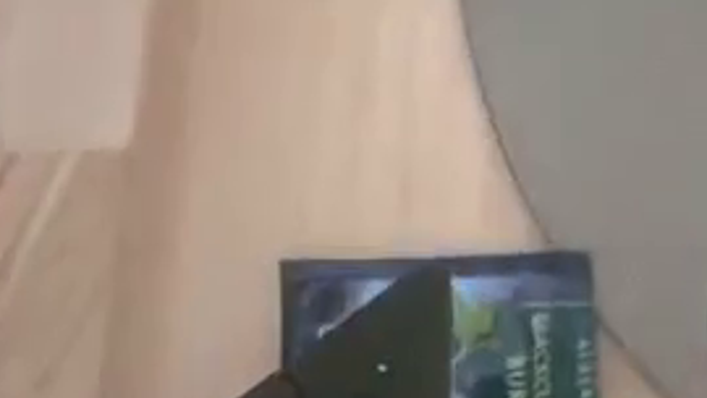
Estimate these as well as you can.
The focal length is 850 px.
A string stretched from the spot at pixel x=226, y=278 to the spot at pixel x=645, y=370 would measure 0.11 metres.
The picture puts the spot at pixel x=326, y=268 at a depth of 0.22 metres.
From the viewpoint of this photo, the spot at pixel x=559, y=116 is 0.21 metres away.
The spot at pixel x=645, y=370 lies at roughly 0.19 metres from the camera.
